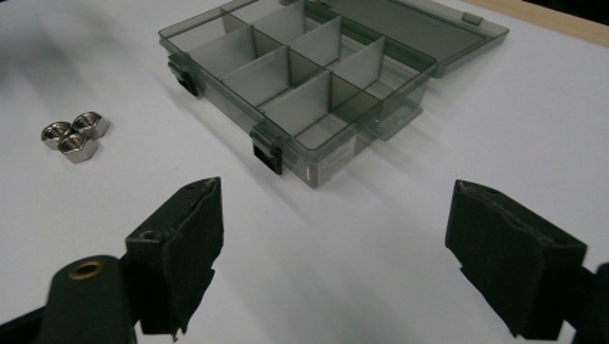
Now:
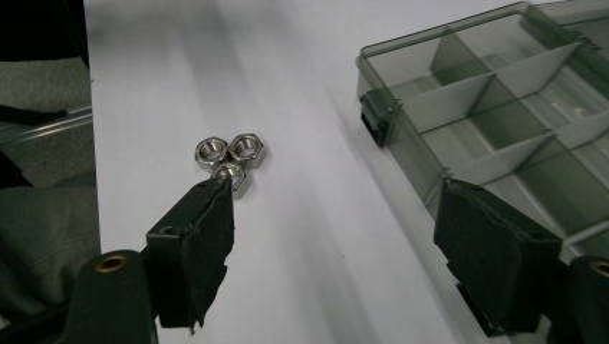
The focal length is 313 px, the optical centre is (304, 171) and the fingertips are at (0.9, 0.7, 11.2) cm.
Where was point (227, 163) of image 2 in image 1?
[71, 135]
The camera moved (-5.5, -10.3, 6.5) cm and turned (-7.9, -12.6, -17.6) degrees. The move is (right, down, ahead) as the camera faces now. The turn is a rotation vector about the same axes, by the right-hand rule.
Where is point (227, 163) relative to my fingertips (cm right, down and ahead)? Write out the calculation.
Match in image 1: (71, 135)
Lens distortion: small
Corrected for the turn = (71, 135) rotated by (7.9, 12.6, 17.6) degrees = (182, 44)
Disparity in y = 44 - 163 = -119 px
Pixels from centre = 44 - 171 = -127 px
Depth = (focal length * move down - pixels from centre * move ahead) / disparity = (313 * (-10.3) - (-127) * 6.5) / (-119) = (-3223.9 - (-825.5)) / (-119) = -2398.4 / (-119) = 20.2 cm
Right of the camera = (x - centre x) * depth / focal length = (227 - 304) * 20.2 / 313 = -5.0 cm
Down from the camera = (y - centre y) * depth / focal length = (163 - 171) * 20.2 / 313 = -0.5 cm
From the fingertips = (right, down, depth) - fingertips = (-5.0, -0.5, 20.2) - (0.9, 0.7, 11.2) = (-5.9, -1.2, 9.0) cm
Between the fingers? no
